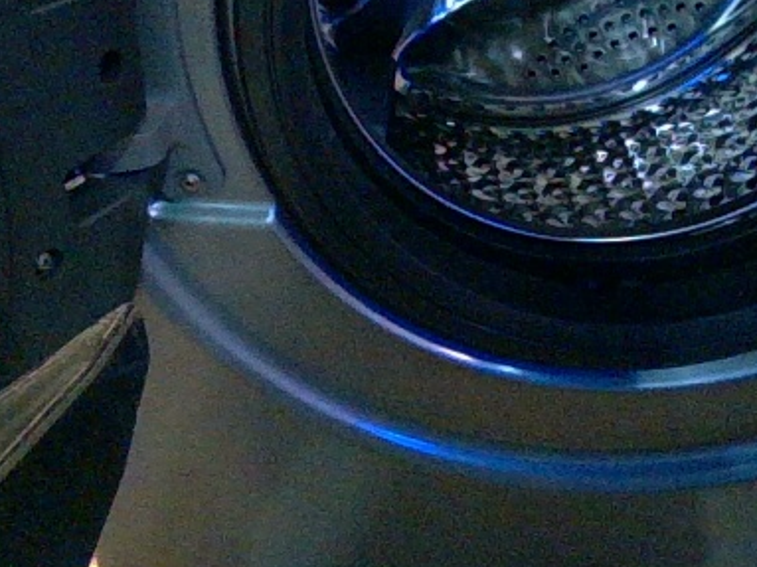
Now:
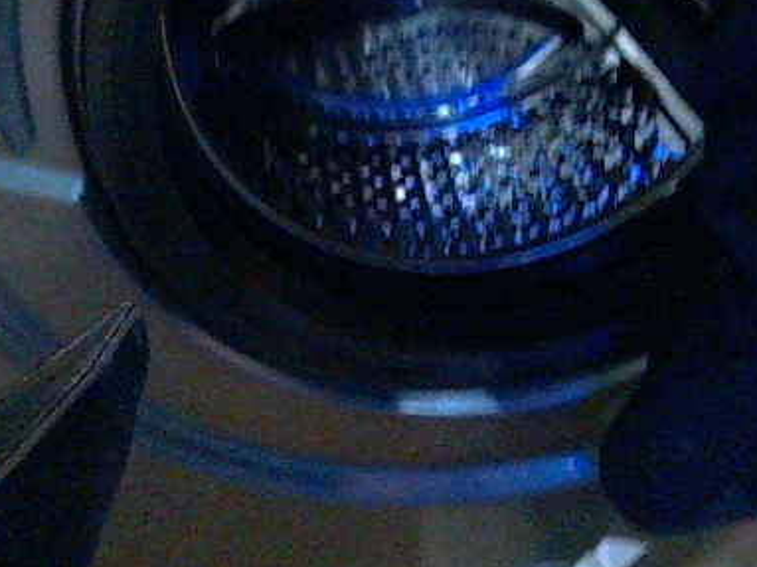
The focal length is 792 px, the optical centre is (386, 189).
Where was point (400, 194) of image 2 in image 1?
[609, 176]
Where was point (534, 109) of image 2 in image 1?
[741, 57]
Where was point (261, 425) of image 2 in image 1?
[497, 421]
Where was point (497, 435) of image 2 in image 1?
[754, 403]
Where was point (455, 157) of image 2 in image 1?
[663, 126]
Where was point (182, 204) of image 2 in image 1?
[371, 213]
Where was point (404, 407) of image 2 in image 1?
[641, 384]
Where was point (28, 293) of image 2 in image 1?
[253, 320]
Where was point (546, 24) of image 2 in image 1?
out of view
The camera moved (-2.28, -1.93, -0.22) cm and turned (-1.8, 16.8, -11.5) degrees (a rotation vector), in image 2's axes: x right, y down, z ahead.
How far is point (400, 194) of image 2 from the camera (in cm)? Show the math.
Same point in image 1: (609, 176)
Lens distortion: small
Corrected for the turn = (609, 176) rotated by (1.8, -16.8, 11.5) degrees = (373, 172)
Shift in x = 373 − 400 = -27 px
Pixels from centre = 373 − 386 = -13 px
Depth = (focal length × move right − pixels from centre × move ahead) / shift = (792 × (-2.28) − (-13) × (-0.22)) / (-27) = (-1805.76 − 2.86) / (-27) = -1808.62 / (-27) = 67.0 cm
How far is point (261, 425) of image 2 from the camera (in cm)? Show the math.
Same point in image 1: (497, 421)
Lens distortion: small
Corrected for the turn = (497, 421) rotated by (1.8, -16.8, 11.5) degrees = (218, 391)
Shift in x = 218 − 261 = -43 px
Pixels from centre = 218 − 386 = -168 px
Depth = (focal length × move right − pixels from centre × move ahead) / shift = (792 × (-2.28) − (-168) × (-0.22)) / (-43) = (-1805.76 − 36.96) / (-43) = -1842.72 / (-43) = 42.9 cm
